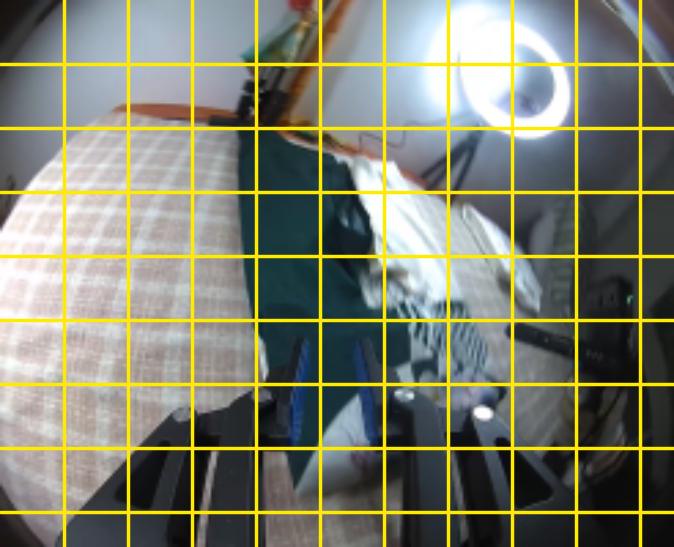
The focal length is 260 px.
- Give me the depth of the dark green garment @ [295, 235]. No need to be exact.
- Looks like 9 inches.
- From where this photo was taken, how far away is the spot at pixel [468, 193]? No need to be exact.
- Estimated at 25 inches.
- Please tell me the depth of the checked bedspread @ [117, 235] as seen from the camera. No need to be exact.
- 6 inches, roughly.
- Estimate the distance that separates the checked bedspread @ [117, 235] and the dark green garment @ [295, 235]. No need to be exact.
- I get 6 inches.
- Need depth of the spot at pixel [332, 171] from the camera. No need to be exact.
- The camera is 13 inches from the spot at pixel [332, 171].
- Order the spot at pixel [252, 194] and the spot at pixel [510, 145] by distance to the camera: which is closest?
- The spot at pixel [252, 194] is nearer the lens.
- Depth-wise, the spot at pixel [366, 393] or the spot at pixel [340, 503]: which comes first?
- The spot at pixel [366, 393] is closer to the camera.
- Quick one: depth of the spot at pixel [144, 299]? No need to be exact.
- About 6 inches.
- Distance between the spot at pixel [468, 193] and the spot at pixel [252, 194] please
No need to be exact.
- My estimate is 25 inches.
